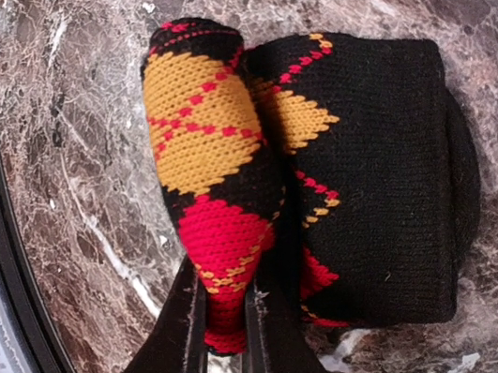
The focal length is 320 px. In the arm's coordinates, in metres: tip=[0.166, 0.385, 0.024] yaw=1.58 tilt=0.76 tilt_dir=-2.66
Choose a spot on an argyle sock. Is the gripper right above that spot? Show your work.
Argyle sock: pixel (219, 178)
Going straight down, the gripper lands at: (252, 252)
Error right in the picture ≈ 0.004 m
Error up in the picture ≈ 0.024 m
Picture right, in the arm's axes = (cos(yaw), sin(yaw)) = (cos(1.58), sin(1.58)) = (-0.009, 1.000)
Picture up, in the arm's axes = (-sin(yaw), cos(yaw)) = (-1.000, -0.009)
Move = error right * picture right + error up * picture up = 0.004 * (-0.009, 1.000) + 0.024 * (-1.000, -0.009) = (-0.024, 0.004) m
Goal = tip + move = (0.166, 0.385) + (-0.024, 0.004) = (0.142, 0.389) m
Distance to move = sqrt((-0.024)^2 + 0.004^2) = 0.024 m
Lined up (within 0.02 m)? 0.024 >= 0.02, so no
